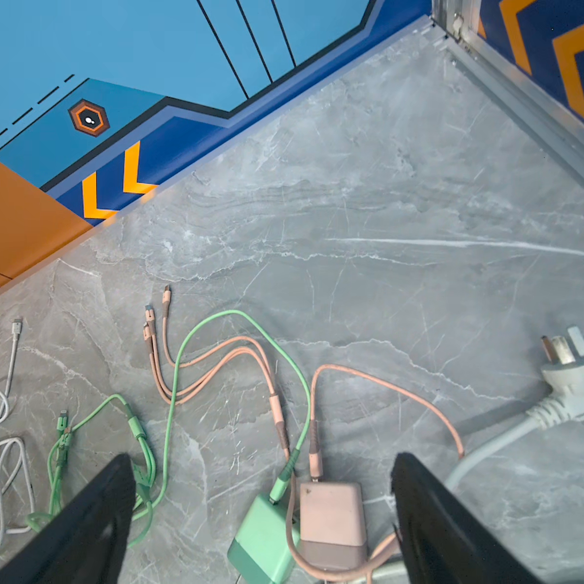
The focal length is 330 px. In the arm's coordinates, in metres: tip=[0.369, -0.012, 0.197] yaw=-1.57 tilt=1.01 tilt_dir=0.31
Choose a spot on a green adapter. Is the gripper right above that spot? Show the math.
Green adapter: at (259, 552)
Going straight down, the gripper lands at: (365, 462)
Gap right in the picture ≈ -0.076 m
Gap up in the picture ≈ -0.052 m
Picture right, in the arm's axes = (cos(yaw), sin(yaw)) = (cos(-1.57), sin(-1.57)) = (0.001, -1.000)
Picture up, in the arm's axes = (-sin(yaw), cos(yaw)) = (1.000, 0.001)
Move = gap right * picture right + gap up * picture up = -0.076 * (0.001, -1.000) + (-0.052) * (1.000, 0.001) = (-0.052, 0.076) m
Goal = tip + move = (0.369, -0.012) + (-0.052, 0.076) = (0.317, 0.064) m
Distance to move = sqrt((-0.052)^2 + 0.076^2) = 0.092 m
Lined up (within 0.02 m)? 0.092 >= 0.02, so no
